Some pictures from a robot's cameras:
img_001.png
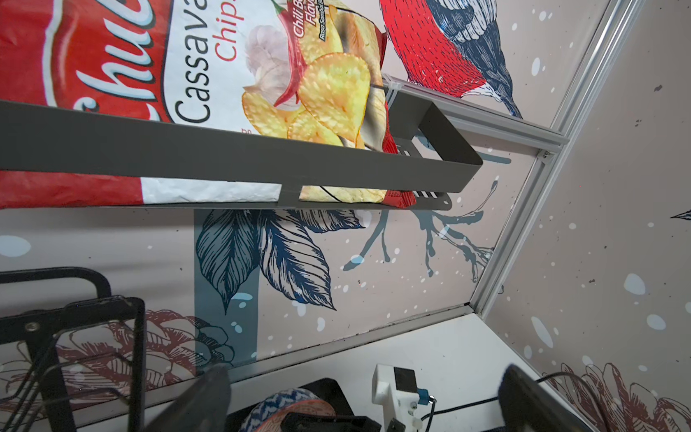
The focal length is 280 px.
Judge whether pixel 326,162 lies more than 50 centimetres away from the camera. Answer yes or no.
no
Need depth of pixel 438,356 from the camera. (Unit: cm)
53.6 centimetres
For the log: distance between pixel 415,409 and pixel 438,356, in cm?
28.5 centimetres
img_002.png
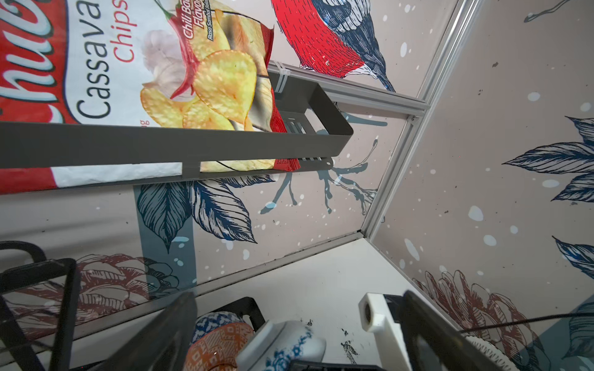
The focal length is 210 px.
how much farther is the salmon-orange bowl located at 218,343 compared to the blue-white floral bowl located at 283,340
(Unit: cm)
14.1 centimetres
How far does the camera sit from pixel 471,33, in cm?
48.6 centimetres
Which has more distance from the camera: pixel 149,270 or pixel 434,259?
pixel 434,259
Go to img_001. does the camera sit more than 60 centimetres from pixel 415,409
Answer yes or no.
no
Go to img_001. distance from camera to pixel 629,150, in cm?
46.7 centimetres
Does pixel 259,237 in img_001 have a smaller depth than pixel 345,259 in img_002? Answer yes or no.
yes
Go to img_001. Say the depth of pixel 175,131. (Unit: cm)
15.3 centimetres
